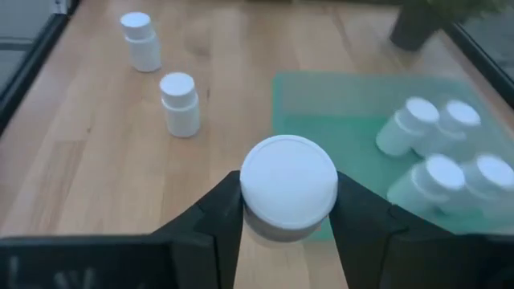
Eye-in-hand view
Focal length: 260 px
1. I want to know how far the cap is from the camera. I need it in m. Answer in JSON.
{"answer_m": 0.093}
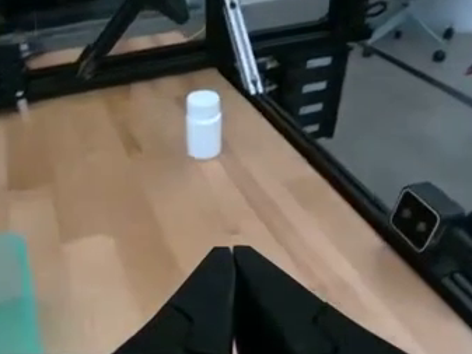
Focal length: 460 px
2. I want to know how far the single bottle is from the camera. I need it in m. Answer in JSON.
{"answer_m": 0.497}
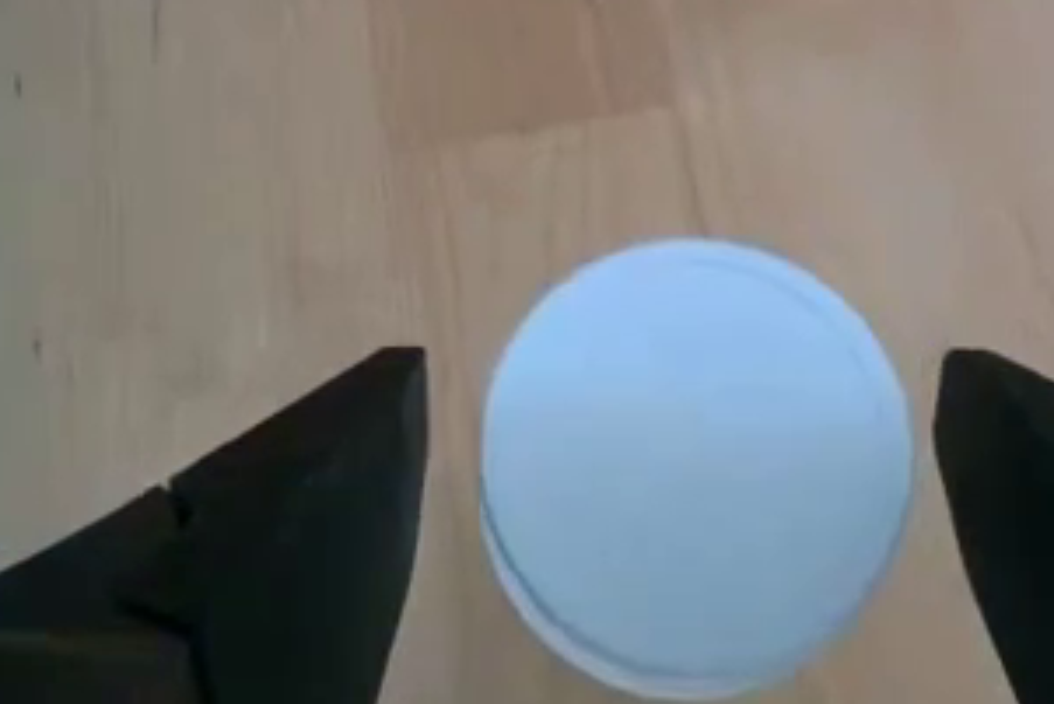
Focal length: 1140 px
3. I want to know how far the white pill bottle is from the camera. I need it in m. Answer in JSON.
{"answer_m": 0.093}
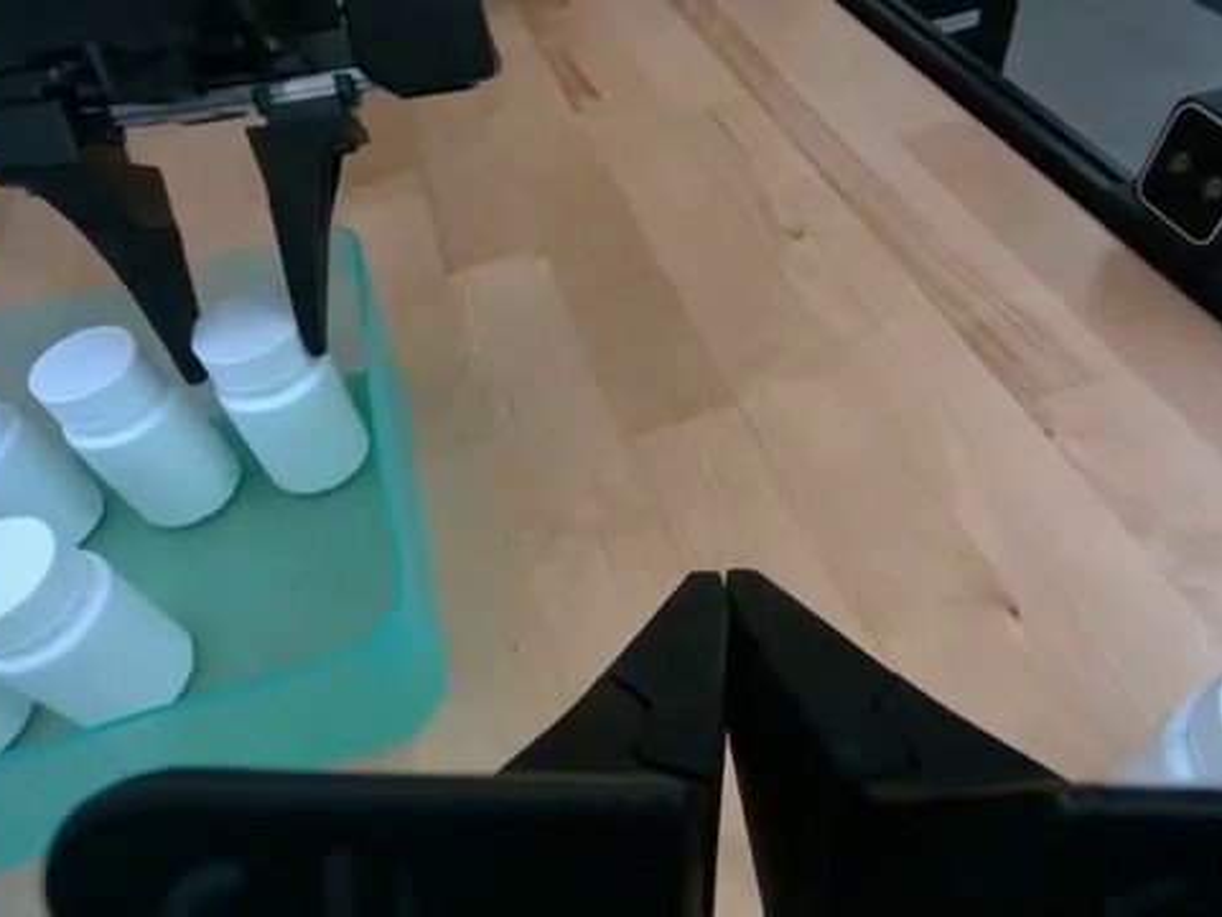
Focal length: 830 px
4. I want to know how far the cap is from the camera. I need it in m. Answer in JSON.
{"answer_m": 0.266}
